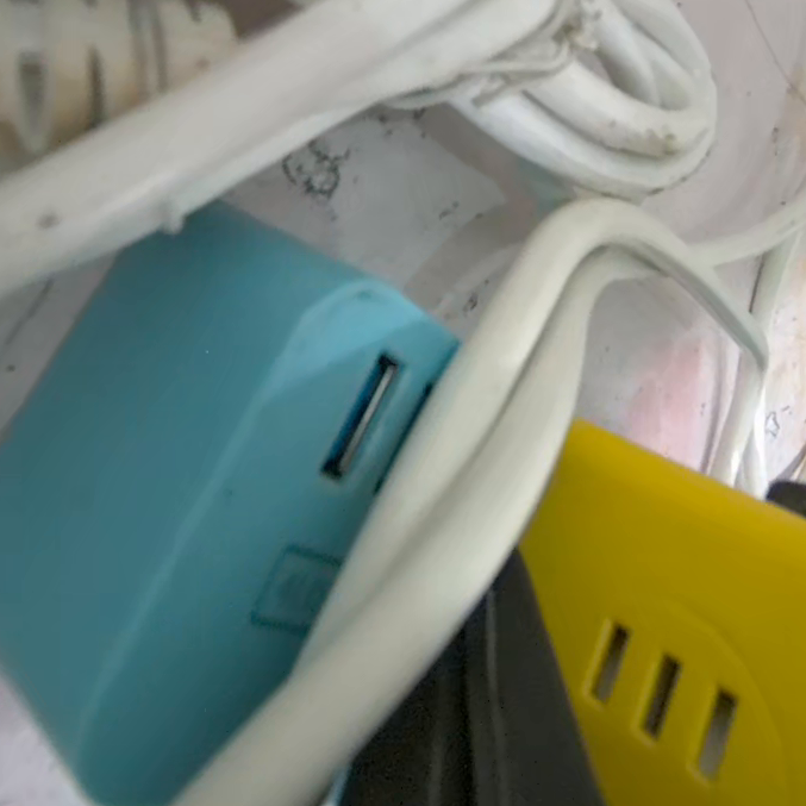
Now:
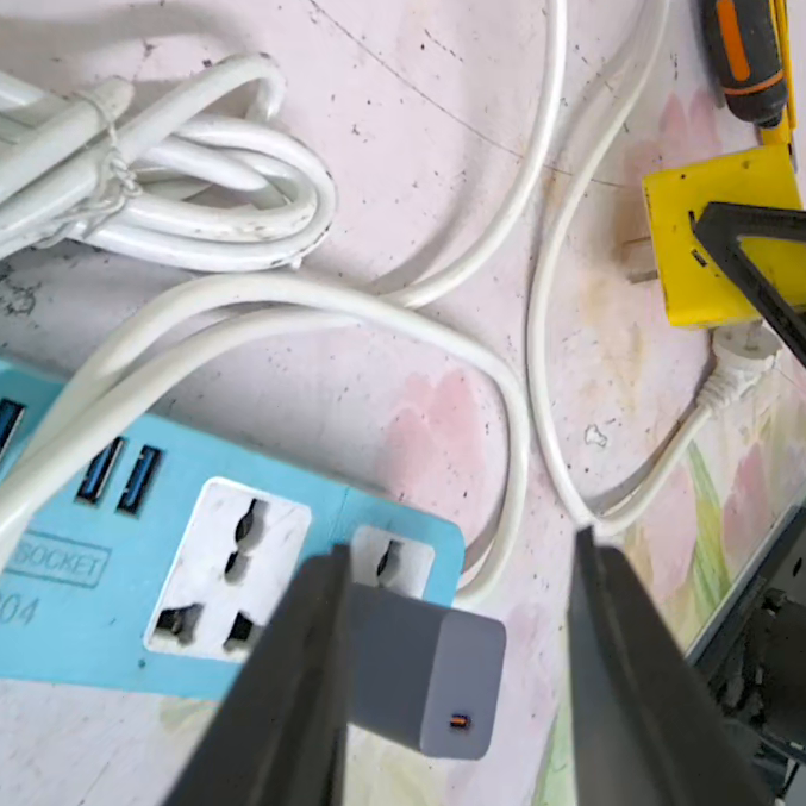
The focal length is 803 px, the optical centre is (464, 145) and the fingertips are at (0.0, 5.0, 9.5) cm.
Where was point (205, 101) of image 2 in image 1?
out of view
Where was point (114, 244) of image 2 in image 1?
[502, 122]
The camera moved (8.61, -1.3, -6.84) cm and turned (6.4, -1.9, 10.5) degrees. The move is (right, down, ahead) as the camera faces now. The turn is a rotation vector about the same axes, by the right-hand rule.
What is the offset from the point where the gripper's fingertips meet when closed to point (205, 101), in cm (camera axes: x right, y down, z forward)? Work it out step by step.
Same point in image 1: out of view, so can't triangulate
Depth by eye ≈ 18.5 cm
Right of the camera = (x - centre x) × depth / focal length = (205 - 464) × 18.5 / 803 = -6.0 cm
Down from the camera = (y - centre y) × depth / focal length = (101 - 145) × 18.5 / 803 = -1.0 cm
Offset = (right, down, depth) - fingertips = (-6.0, -1.0, 18.5) - (0.0, 5.0, 9.5) = (-6.0, -6.0, 9.0) cm
Would closing now pinch that exact spot? no
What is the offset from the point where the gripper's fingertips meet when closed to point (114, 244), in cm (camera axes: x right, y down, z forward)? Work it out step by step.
Same point in image 1: (502, 122)
Lens distortion: small
With the camera's turn undone = (502, 122) rotated by (-6.4, 1.9, -10.5) degrees = (532, 202)
Disparity in x = 532 - 114 = 418 px
Pixels from centre = 532 - 464 = 68 px
Depth = (focal length × move right - pixels from centre × move ahead) / disparity = (803 × 8.61 - 68 × (-6.84)) / 418 = (6913.83 - (-465.12)) / 418 = 7378.95 / 418 = 17.7 cm
Right of the camera ≈ -7.7 cm
Down from the camera ≈ 2.0 cm
Offset = (right, down, depth) - fingertips = (-7.7, 2.0, 17.7) - (0.0, 5.0, 9.5) = (-7.7, -3.0, 8.2) cm
Would closing now pinch that exact spot? no
